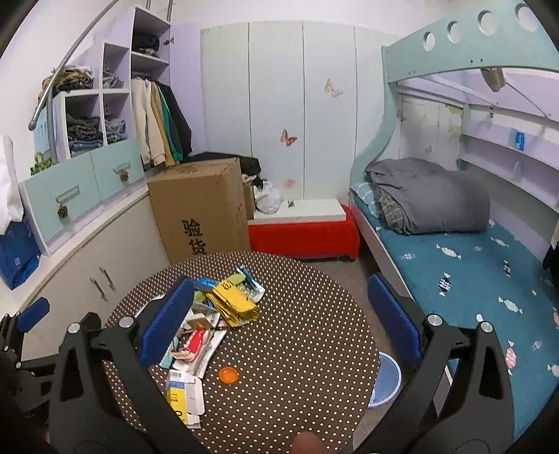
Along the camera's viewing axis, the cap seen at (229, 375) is 26.9cm out.
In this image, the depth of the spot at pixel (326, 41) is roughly 118.4cm.
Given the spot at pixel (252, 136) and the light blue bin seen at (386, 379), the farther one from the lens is the spot at pixel (252, 136).
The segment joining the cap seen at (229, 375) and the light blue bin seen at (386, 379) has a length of 74.2cm.
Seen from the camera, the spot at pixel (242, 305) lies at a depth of 35.7cm.
